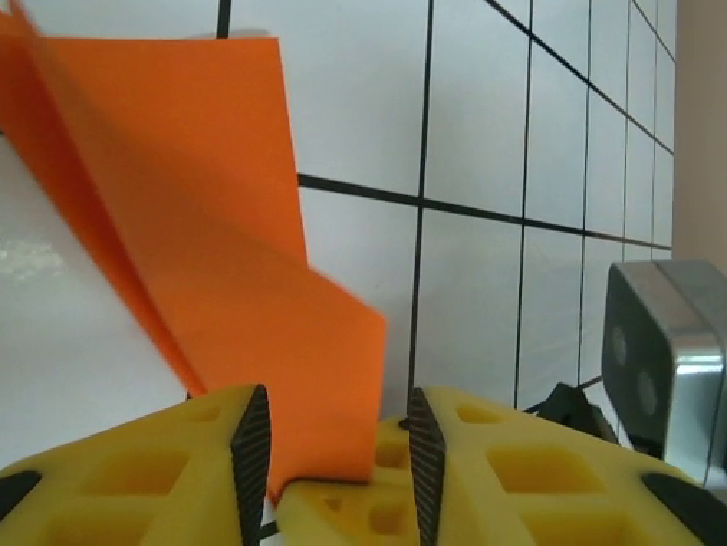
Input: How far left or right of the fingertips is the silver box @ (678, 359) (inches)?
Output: right by 2.7 inches
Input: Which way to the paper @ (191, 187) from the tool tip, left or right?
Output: left
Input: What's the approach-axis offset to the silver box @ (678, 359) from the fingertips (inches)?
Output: 0.8 inches
